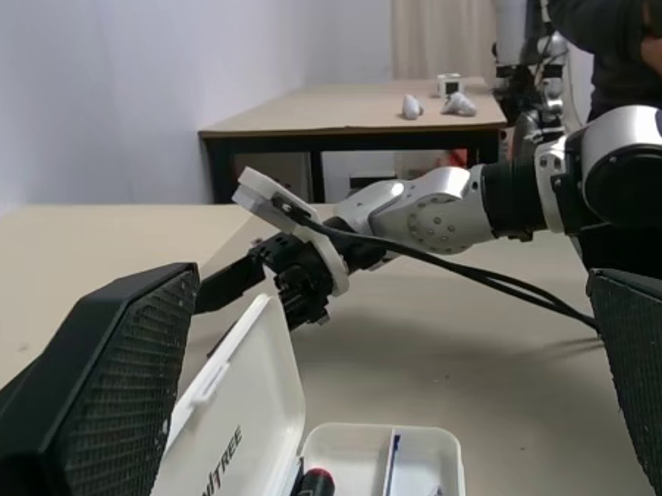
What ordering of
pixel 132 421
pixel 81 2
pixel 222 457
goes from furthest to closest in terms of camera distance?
pixel 81 2
pixel 222 457
pixel 132 421

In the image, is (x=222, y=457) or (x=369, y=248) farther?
(x=369, y=248)

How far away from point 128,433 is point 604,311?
8.0 cm

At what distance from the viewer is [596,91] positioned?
36.01 inches

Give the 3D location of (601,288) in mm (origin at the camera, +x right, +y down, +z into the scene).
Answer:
(49, 7, 102)

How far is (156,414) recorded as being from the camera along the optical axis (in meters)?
0.084

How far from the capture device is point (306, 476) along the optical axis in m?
0.298

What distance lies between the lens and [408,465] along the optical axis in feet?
1.046

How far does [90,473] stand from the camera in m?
0.064

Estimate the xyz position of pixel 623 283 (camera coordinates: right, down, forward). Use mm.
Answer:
(49, 6, 94)

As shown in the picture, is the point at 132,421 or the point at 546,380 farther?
the point at 546,380

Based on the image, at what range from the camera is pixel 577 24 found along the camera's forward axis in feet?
2.963

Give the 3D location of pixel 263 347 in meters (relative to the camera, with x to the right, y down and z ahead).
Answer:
(-0.034, 0.050, 0.292)

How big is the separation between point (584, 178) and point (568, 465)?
0.549ft

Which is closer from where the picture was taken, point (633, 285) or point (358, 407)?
point (633, 285)

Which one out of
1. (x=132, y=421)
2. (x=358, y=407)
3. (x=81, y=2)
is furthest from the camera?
(x=81, y=2)

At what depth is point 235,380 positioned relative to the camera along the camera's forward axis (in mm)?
259

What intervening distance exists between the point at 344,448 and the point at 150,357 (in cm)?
26.9

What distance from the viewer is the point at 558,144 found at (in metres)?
0.374

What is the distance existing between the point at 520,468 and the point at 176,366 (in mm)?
275

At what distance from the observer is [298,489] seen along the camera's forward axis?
11.51 inches

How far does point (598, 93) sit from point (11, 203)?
90.8cm
